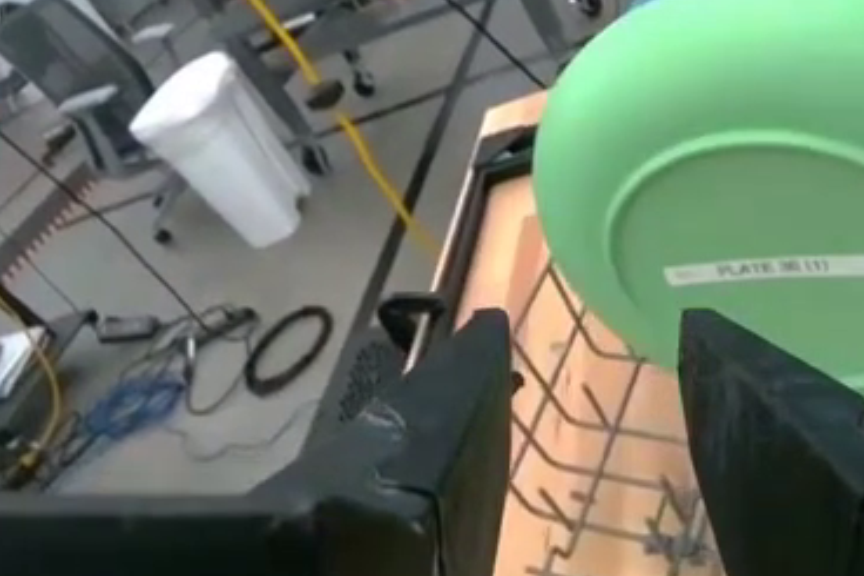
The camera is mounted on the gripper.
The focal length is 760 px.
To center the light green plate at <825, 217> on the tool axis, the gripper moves 10.4 centimetres right and 4.8 centimetres down.
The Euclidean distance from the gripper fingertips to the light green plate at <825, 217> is 21.8 centimetres.
